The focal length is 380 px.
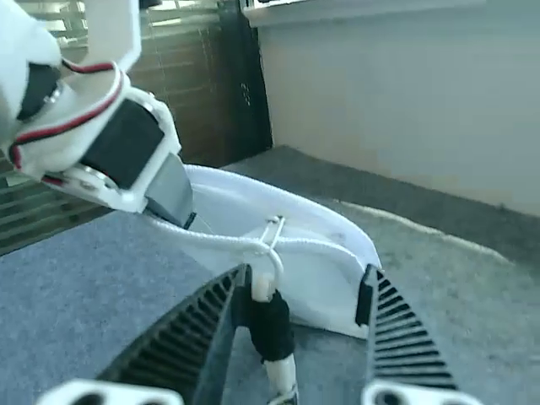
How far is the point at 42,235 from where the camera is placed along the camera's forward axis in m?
0.597

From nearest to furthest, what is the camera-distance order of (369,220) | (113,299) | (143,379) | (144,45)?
(143,379) < (113,299) < (369,220) < (144,45)

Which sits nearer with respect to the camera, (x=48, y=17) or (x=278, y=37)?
(x=48, y=17)

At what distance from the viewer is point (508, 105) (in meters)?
0.407

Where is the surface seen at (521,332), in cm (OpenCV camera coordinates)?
(18.6, 10.0, 29.3)

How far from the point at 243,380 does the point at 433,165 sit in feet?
1.192

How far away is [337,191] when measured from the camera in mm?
547

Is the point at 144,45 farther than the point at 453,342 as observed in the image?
Yes

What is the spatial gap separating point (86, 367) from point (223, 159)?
1.537 ft

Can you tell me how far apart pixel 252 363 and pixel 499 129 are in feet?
1.173

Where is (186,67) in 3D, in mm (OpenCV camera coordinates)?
(-159, -232, 651)

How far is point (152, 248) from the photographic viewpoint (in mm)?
487

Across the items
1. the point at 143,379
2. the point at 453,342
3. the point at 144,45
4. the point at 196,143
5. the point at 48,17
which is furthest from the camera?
the point at 196,143

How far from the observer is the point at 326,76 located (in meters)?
0.588

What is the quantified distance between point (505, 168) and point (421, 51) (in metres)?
0.168

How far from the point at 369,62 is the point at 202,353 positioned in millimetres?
502

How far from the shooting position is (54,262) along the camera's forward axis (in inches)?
19.41

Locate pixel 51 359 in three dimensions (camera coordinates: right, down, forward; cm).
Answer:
(-20.3, 14.0, 33.9)

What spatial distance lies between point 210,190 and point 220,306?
0.150 meters

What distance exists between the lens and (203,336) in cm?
9.4

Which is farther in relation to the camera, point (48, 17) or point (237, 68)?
point (237, 68)

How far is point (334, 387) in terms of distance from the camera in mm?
277

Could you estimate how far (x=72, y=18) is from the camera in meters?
0.549
